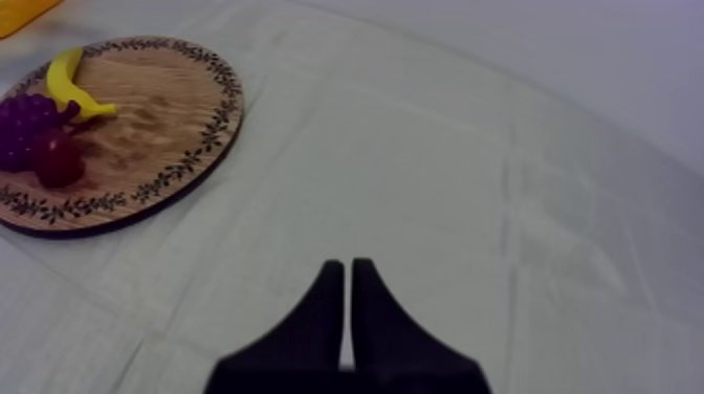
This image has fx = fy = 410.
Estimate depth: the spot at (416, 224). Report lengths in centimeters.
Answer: Its depth is about 35.5 cm.
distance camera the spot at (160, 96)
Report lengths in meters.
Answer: The depth is 0.390 m.
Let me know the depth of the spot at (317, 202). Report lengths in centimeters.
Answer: I'd estimate 34.8 cm.
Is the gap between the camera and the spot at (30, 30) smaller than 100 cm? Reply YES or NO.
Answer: YES.
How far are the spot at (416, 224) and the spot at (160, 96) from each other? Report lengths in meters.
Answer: 0.298 m
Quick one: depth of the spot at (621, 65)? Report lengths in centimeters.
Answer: The camera is 53.0 cm from the spot at (621, 65).
